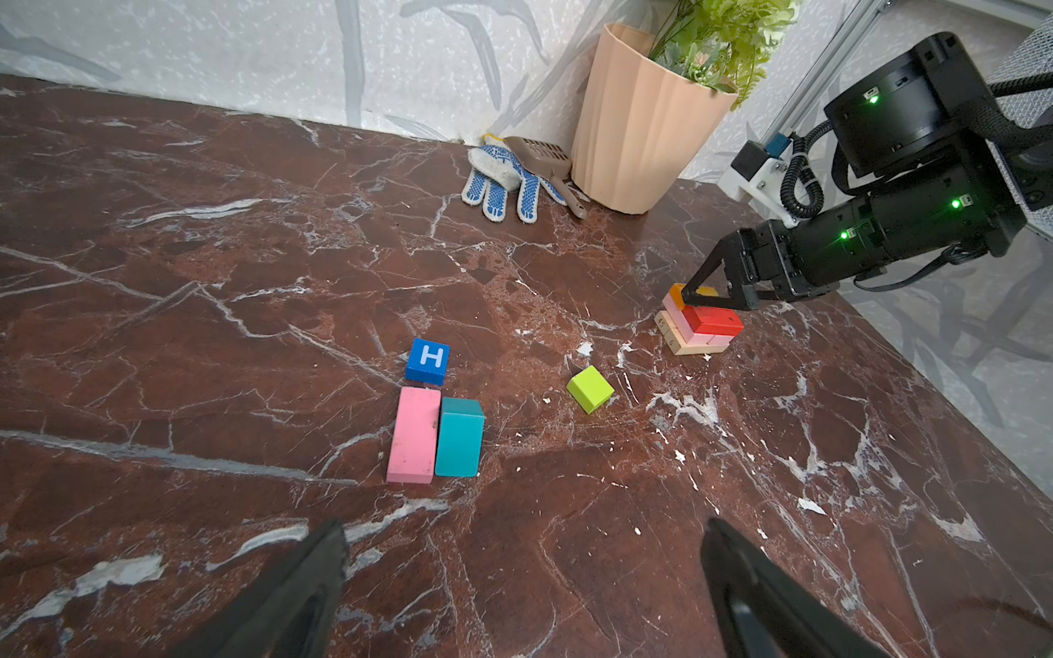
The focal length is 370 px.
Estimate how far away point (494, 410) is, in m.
0.30
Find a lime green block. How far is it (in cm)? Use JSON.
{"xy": [590, 389], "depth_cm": 32.6}
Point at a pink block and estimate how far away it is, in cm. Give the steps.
Location: (411, 464)
Opposite edges: (393, 433), (437, 439)
Span in pixels = √((437 − 393)² + (439 − 433)²) = 44 px
Physical span ≈ 2.9 cm
Distance = focal length × physical span / span in pixels = 370 × 2.9 / 44 = 24.4 cm
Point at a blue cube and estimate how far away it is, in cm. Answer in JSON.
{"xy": [429, 355], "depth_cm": 29.8}
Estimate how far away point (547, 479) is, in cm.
28.1
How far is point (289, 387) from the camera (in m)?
0.26
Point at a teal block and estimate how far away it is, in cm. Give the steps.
Location: (462, 417)
Opposite edges: (439, 436), (481, 440)
Span in pixels = √((481 − 439)² + (440 − 436)²) = 42 px
Physical span ≈ 3.0 cm
Distance = focal length × physical span / span in pixels = 370 × 3.0 / 42 = 26.4 cm
